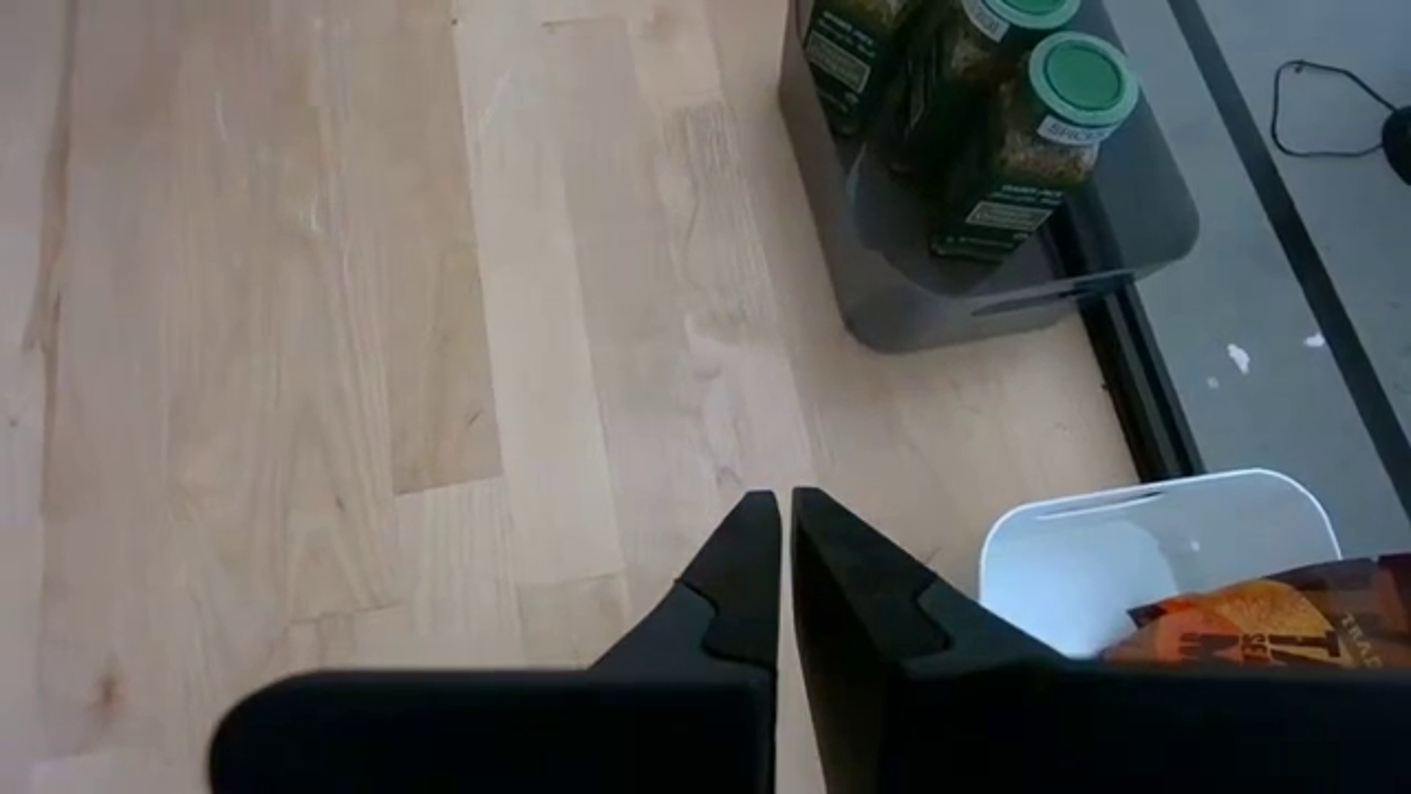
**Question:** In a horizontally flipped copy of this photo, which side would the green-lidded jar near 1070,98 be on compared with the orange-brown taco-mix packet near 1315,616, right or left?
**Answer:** right

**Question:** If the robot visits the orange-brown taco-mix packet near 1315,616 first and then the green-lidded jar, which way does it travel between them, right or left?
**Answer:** left

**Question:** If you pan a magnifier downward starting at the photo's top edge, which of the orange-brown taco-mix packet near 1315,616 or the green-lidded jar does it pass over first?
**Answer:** the green-lidded jar

